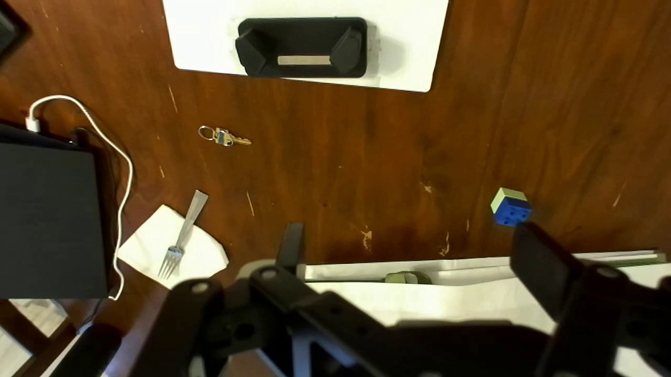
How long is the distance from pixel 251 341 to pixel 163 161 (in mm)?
490

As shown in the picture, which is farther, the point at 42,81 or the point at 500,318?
the point at 500,318

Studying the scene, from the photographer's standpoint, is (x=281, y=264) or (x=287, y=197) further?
(x=287, y=197)

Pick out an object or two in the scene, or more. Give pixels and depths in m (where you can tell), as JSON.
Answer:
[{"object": "white plug", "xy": [32, 124], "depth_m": 0.513}, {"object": "ring", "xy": [223, 137]}, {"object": "white cable", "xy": [131, 178]}, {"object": "black laptop", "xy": [46, 220], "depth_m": 0.576}, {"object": "fork", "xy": [184, 236], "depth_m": 0.625}, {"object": "blue-and-green toy brick", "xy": [511, 208], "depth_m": 0.489}]

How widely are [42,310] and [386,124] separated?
2.619ft

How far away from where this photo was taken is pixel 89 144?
53.7 centimetres

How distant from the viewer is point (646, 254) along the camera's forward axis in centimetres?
55.4

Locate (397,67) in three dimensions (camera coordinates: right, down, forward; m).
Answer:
(0.066, -0.139, 0.431)

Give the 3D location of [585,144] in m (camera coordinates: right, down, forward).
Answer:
(0.303, -0.057, 0.471)

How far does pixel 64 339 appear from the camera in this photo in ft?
2.591

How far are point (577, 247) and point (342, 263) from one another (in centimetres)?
35.2

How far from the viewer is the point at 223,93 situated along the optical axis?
47.5cm

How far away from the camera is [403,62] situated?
42.7 centimetres

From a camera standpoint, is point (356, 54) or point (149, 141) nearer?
point (356, 54)

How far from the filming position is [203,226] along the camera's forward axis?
0.613m

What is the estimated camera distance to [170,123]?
0.507 m

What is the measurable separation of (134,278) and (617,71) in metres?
0.784

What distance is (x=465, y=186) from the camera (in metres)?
0.521
